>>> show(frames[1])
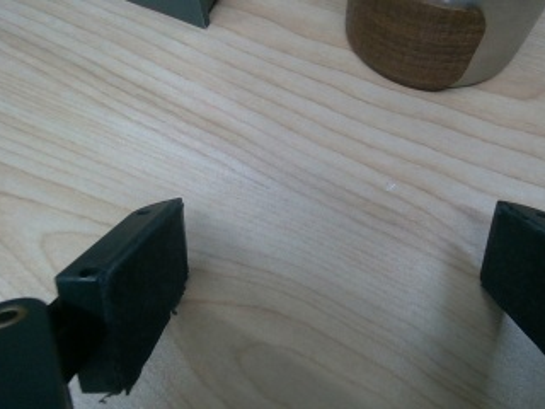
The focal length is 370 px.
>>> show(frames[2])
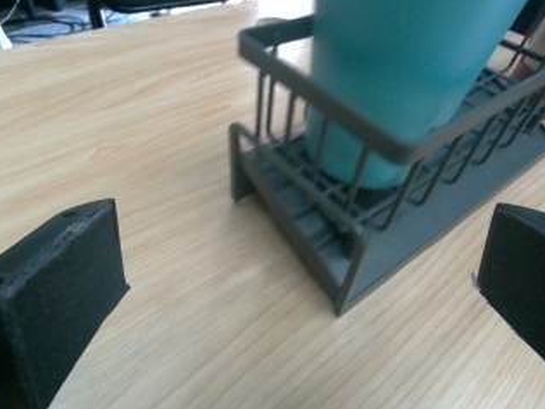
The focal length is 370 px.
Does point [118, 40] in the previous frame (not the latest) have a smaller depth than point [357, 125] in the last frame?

no

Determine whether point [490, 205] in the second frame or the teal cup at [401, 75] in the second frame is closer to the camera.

teal cup at [401, 75] in the second frame

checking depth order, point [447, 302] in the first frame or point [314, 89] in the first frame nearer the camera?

point [447, 302] in the first frame

